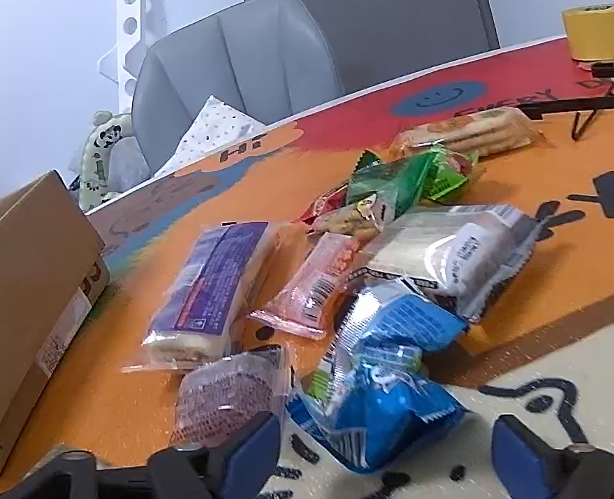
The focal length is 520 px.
**what is distance of the spot at [213, 217] to the camera
Reply in plain English.**
I'd say 16.8 inches.

**closer one? the spot at [494, 342] / the spot at [522, 2]
Reply in plain English.**
The spot at [494, 342], by the look of it.

**Is the spot at [592, 106] located more distant from the camera compared to the spot at [325, 341]?**
Yes

**Give me the range from the camera to the spot at [506, 178]. Reply in plain English.**
About 11.8 inches from the camera.

**How far into the scene is the spot at [1, 172], counting from the camera? Reply in plain English.**
The camera is 80.9 inches from the spot at [1, 172].

